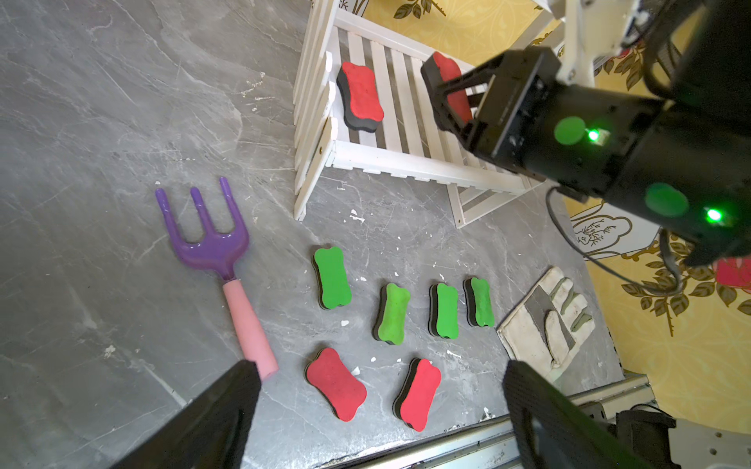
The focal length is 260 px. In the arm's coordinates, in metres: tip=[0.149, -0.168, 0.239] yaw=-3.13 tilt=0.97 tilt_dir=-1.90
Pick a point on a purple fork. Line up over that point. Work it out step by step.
Purple fork: pixel (215, 253)
Where the gripper would land: (284, 360)
Offset right in the image ~ -0.089 m
Offset up in the image ~ 0.103 m
Image right, in the arm's axes = (cos(yaw), sin(yaw)) = (cos(-3.13), sin(-3.13)) = (-1.000, -0.012)
Image up, in the arm's axes = (-sin(yaw), cos(yaw)) = (0.012, -1.000)
Move = offset right * image right + offset up * image up = -0.089 * (-1.000, -0.012) + 0.103 * (0.012, -1.000) = (0.090, -0.102) m
Goal = tip + move = (0.149, -0.168) + (0.090, -0.102) = (0.239, -0.270) m
Distance to move = sqrt(0.090**2 + (-0.102)**2) = 0.136 m
Lined up to begin with (within 0.02 m)? 0.136 >= 0.02, so no
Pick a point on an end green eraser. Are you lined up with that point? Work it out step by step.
End green eraser: pixel (481, 316)
Where the gripper would land: (284, 360)
Offset right in the image ~ 0.286 m
Offset up in the image ~ 0.054 m
Image right, in the arm's axes = (cos(yaw), sin(yaw)) = (cos(-3.13), sin(-3.13)) = (-1.000, -0.012)
Image up, in the arm's axes = (-sin(yaw), cos(yaw)) = (0.012, -1.000)
Move = offset right * image right + offset up * image up = 0.286 * (-1.000, -0.012) + 0.054 * (0.012, -1.000) = (-0.285, -0.057) m
Goal = tip + move = (0.149, -0.168) + (-0.285, -0.057) = (-0.136, -0.225) m
Distance to move = sqrt((-0.285)**2 + (-0.057)**2) = 0.291 m
Lined up (within 0.02 m)? 0.291 >= 0.02, so no
